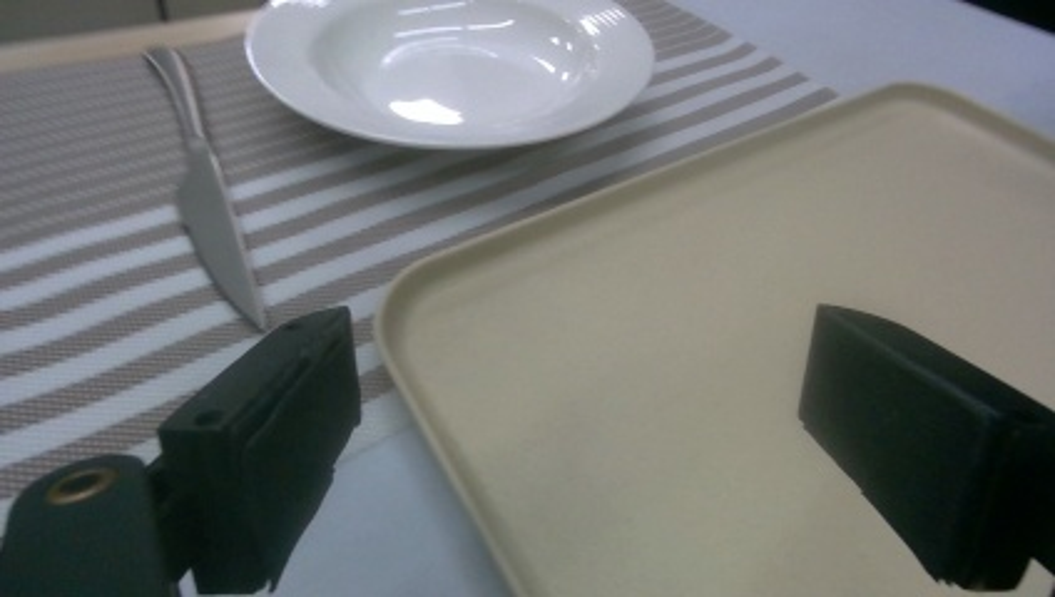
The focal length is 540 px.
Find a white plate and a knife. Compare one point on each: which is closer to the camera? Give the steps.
White plate: pixel (419, 73), depth ~ 31.1 cm
Knife: pixel (202, 202), depth ~ 23.2 cm
Compare the depths: 23.2 < 31.1
Closer to the camera: knife
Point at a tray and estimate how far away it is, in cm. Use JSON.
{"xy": [595, 339], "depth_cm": 20.3}
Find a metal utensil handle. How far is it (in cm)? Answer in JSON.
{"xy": [165, 60], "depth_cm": 30.1}
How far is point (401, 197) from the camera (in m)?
0.248
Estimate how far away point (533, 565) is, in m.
0.153
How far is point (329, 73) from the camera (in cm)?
27.8
